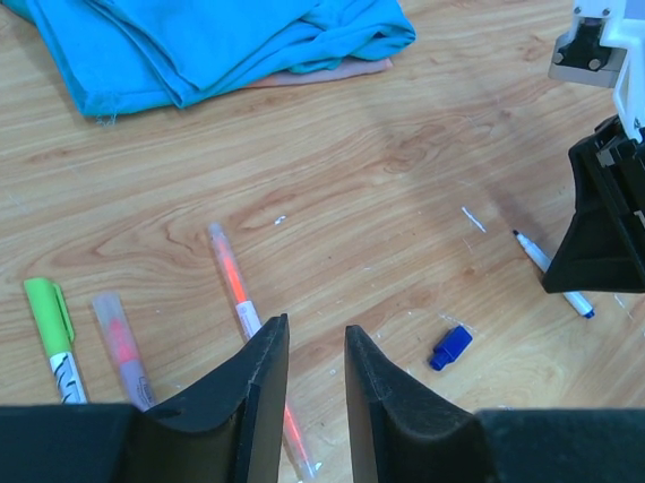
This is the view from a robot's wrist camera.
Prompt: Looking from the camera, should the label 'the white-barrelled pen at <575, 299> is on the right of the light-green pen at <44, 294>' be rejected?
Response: no

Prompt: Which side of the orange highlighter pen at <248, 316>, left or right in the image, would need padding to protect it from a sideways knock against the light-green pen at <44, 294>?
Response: left

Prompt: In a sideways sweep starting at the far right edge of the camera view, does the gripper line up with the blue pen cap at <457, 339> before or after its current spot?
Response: before

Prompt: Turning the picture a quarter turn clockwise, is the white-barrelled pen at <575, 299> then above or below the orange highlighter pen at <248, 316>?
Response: below

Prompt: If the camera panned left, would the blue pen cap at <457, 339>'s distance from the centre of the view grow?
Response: yes

